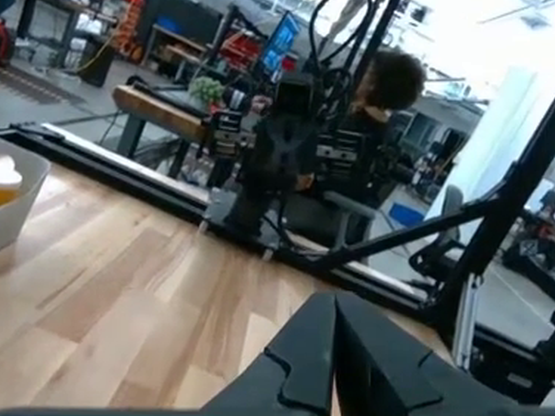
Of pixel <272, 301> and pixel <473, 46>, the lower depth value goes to pixel <272, 301>.
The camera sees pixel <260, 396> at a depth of 6.0 cm.
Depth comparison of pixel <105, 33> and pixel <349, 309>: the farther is pixel <105, 33>.
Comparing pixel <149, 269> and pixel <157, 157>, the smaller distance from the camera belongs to pixel <149, 269>.
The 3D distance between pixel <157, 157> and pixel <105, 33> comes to 360.3 cm.
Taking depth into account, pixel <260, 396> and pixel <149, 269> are 51.5 cm apart.
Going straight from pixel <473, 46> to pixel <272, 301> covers 498.4 cm.
